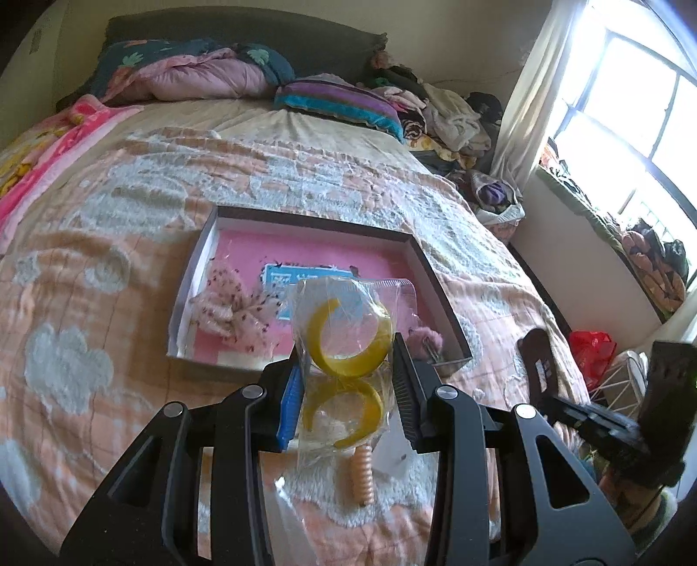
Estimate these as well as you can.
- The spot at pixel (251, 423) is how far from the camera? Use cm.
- About 6.5 cm.
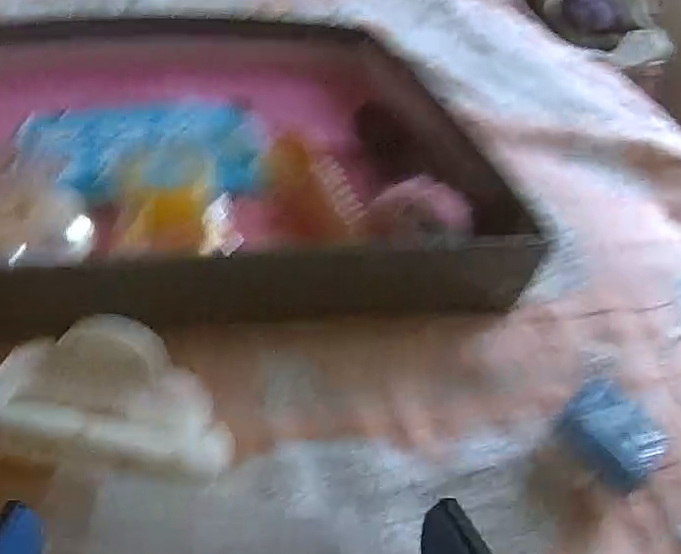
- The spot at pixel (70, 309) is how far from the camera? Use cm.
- About 18.4 cm.
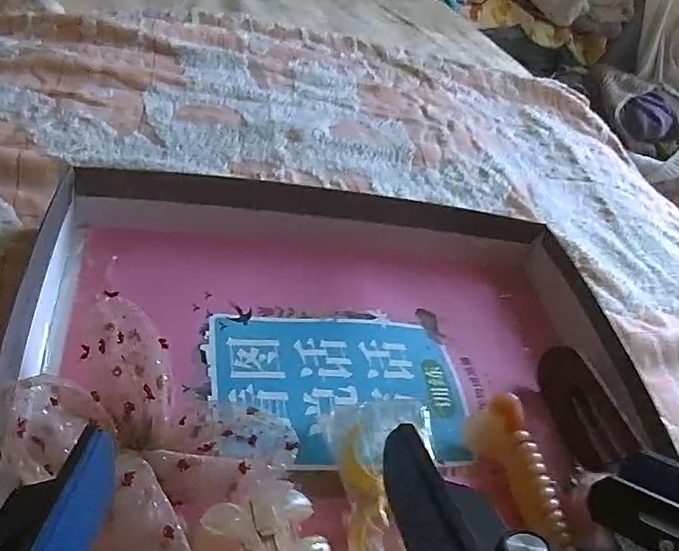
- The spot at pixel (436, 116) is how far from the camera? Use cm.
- About 53.9 cm.
